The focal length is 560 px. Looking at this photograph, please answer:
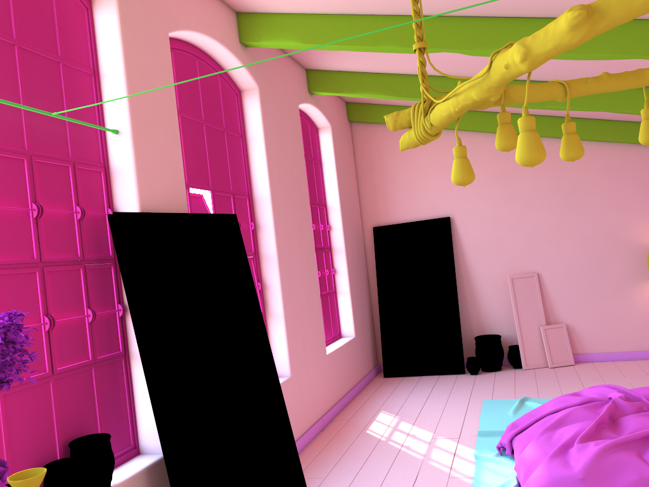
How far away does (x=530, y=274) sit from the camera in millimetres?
7793

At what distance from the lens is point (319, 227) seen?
23.8 feet

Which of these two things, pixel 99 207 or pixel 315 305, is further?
pixel 315 305

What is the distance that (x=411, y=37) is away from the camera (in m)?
4.64

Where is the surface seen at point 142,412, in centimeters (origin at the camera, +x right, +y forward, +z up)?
(-114, 351, -101)

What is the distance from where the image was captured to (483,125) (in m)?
7.89

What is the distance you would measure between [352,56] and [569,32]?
4.65m

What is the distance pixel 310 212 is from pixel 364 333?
7.90 ft

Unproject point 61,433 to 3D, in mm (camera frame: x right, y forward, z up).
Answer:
(-1396, 2980, -972)

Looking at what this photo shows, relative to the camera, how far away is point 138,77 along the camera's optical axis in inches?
142

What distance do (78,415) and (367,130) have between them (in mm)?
6423

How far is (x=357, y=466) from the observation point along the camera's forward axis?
189 inches

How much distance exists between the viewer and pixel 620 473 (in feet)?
11.3

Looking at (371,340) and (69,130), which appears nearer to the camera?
(69,130)

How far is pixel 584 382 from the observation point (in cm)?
664

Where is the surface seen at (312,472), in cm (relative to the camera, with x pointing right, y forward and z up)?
(-10, 479, -189)

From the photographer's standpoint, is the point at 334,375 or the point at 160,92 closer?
the point at 160,92

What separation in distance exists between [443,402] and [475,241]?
262 centimetres

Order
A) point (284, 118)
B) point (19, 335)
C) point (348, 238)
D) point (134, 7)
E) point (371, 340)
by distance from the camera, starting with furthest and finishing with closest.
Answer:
point (371, 340) → point (348, 238) → point (284, 118) → point (134, 7) → point (19, 335)

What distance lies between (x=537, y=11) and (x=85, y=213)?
11.5ft

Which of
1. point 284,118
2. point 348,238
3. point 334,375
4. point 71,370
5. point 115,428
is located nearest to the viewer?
point 71,370

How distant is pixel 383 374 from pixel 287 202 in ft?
12.0

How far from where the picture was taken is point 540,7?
4.15m
